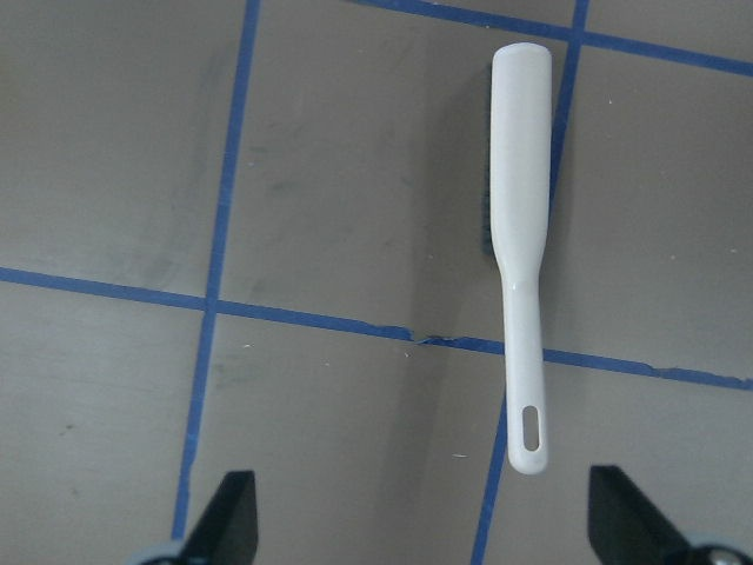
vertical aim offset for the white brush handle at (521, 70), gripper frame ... 17.7 cm up.
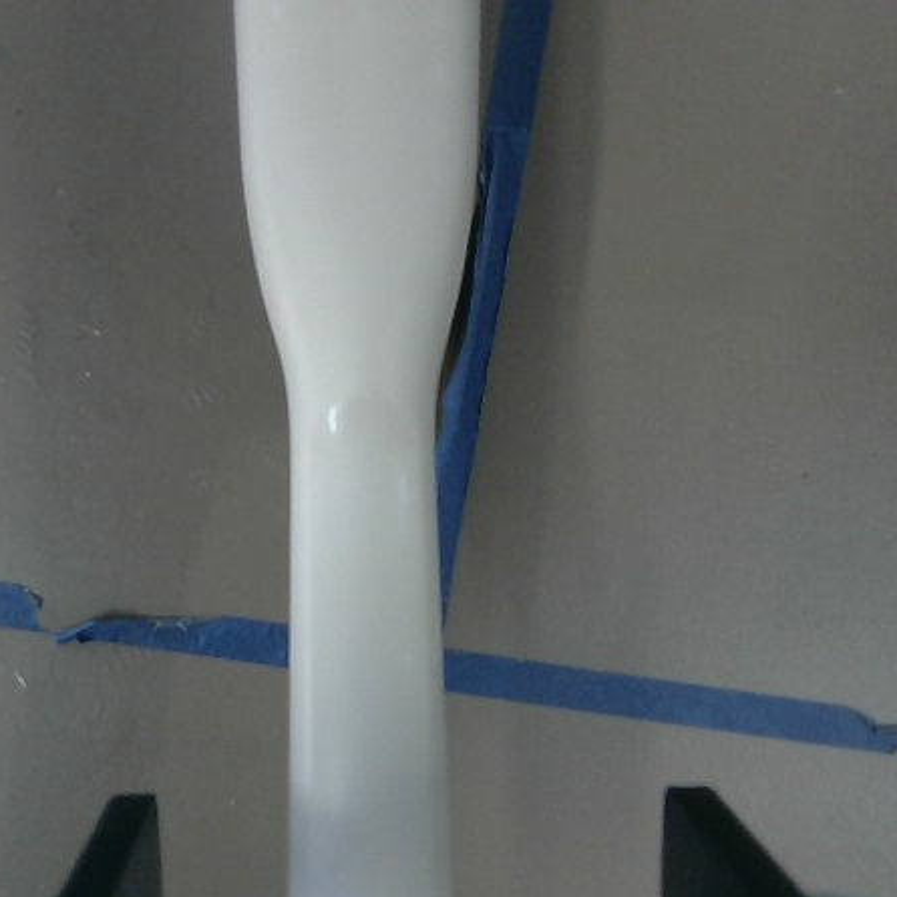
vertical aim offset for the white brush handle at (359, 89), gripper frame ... 12.0 cm up.
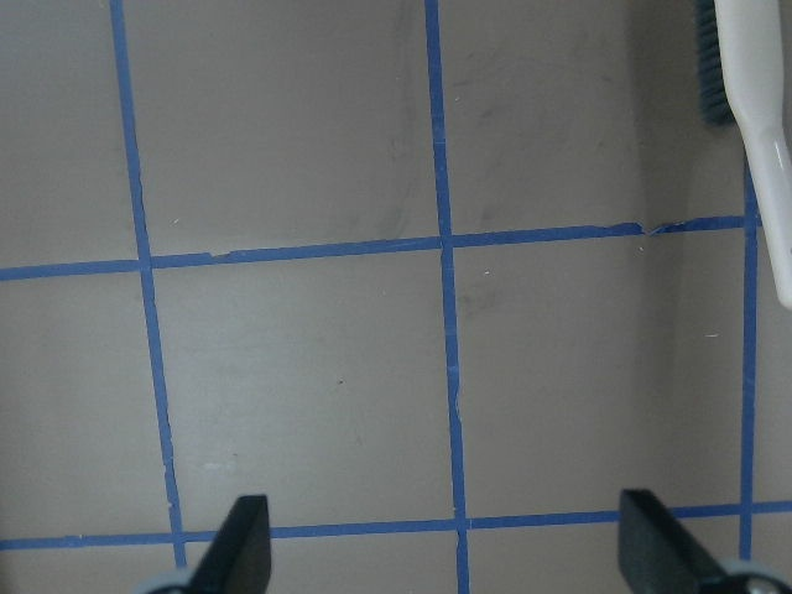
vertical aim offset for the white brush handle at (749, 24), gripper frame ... 21.8 cm up.
